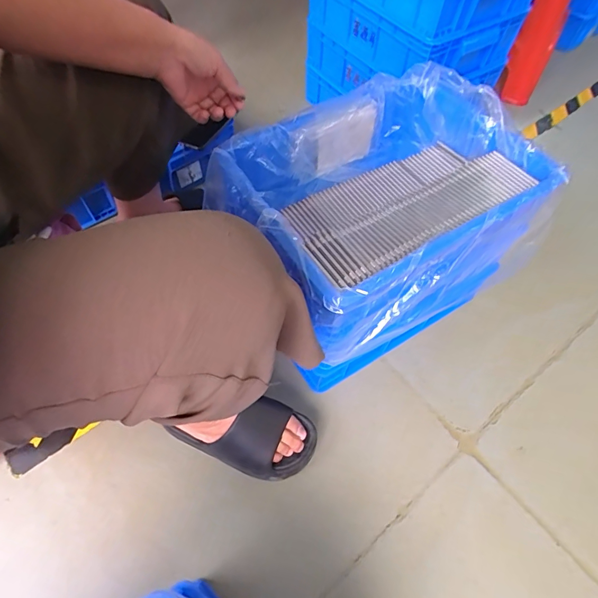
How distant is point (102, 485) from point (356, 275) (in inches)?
19.74

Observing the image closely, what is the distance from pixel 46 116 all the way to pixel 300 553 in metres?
0.65

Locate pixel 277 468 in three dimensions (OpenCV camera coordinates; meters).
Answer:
(-0.032, 0.250, 0.579)

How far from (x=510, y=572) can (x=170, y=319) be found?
2.044 feet

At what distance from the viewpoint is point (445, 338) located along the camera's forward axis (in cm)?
75.7

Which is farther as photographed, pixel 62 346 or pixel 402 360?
pixel 402 360

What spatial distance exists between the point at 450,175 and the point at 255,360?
45.5 centimetres

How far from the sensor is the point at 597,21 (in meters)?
1.56

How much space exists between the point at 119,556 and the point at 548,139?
4.247 ft

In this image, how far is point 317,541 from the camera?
1.901 ft

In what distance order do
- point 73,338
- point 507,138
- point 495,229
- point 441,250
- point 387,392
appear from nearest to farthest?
point 73,338, point 441,250, point 495,229, point 507,138, point 387,392

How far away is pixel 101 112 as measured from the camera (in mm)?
460

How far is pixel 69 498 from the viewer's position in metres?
0.59

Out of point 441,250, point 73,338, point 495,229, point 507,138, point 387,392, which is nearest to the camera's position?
point 73,338

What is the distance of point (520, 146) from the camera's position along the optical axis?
594mm

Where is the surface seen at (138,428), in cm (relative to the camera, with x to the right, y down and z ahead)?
(-25.6, 20.7, 63.0)

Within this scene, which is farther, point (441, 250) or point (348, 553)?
point (348, 553)

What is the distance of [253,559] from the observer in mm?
569

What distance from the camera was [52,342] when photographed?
25.3cm

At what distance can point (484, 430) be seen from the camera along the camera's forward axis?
66.4 cm

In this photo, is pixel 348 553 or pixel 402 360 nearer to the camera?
pixel 348 553

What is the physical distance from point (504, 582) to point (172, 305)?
626 millimetres

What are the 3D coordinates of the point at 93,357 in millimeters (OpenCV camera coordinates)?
(-131, 37, 251)
